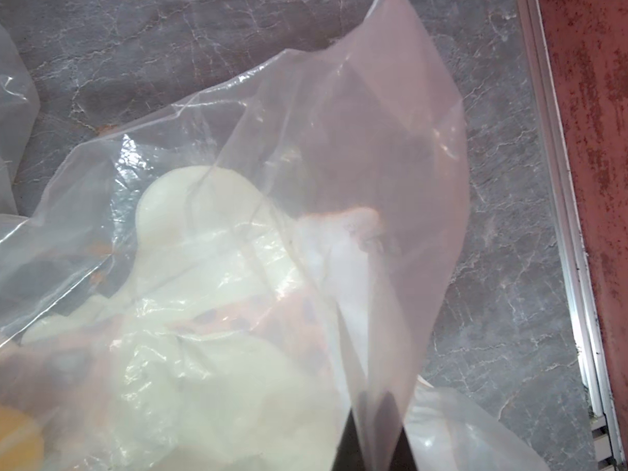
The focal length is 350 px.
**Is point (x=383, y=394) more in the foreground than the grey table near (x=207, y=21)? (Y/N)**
Y

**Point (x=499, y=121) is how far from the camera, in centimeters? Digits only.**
29.2

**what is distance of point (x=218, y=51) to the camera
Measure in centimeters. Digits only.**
28.1

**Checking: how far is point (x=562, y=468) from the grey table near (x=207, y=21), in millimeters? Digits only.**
470

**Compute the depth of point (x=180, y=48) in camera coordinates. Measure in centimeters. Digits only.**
28.0

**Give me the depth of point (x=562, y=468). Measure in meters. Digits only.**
0.291

